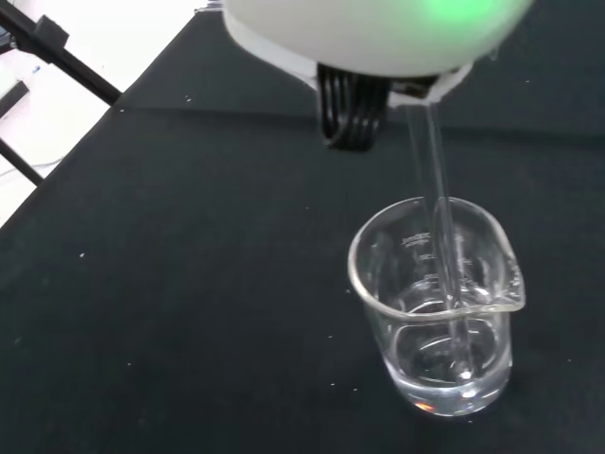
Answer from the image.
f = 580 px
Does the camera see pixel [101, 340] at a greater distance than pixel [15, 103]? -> No.
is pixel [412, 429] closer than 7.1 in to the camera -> No.
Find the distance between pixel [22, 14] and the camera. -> 21.9 in.
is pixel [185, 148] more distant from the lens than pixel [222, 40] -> No.
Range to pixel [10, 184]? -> 74.5 in.
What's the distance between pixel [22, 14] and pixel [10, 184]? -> 59.1 in.
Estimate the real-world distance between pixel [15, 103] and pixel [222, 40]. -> 76.3 in.
